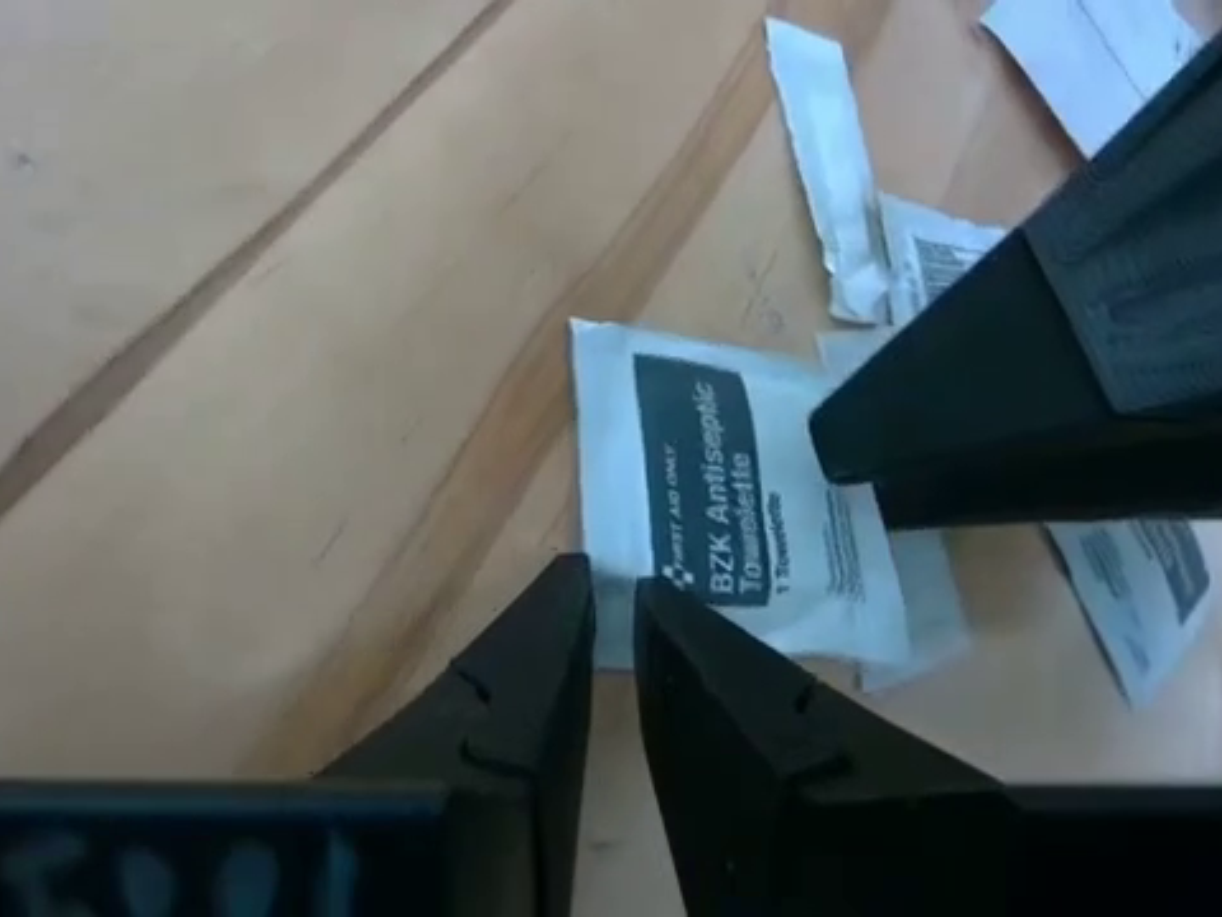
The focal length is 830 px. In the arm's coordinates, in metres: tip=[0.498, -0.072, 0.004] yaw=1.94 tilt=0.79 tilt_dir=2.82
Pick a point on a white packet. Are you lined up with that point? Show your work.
White packet: pixel (739, 526)
Going straight down, the gripper lands at: (600, 609)
Error right in the picture ≈ 0.017 m
Error up in the picture ≈ 0.012 m
Picture right, in the arm's axes = (cos(yaw), sin(yaw)) = (cos(1.94), sin(1.94)) = (-0.361, 0.933)
Picture up, in the arm's axes = (-sin(yaw), cos(yaw)) = (-0.933, -0.361)
Move = error right × picture right + error up × picture up = 0.017 × (-0.361, 0.933) + 0.012 × (-0.933, -0.361) = (-0.017, 0.012) m
Target = tip + move = (0.498, -0.072) + (-0.017, 0.012) = (0.481, -0.060) m
Length of the move = √((-0.017)² + 0.012²) = 0.021 m
Lined up (within 0.02 m)? 0.021 ≥ 0.02, so no
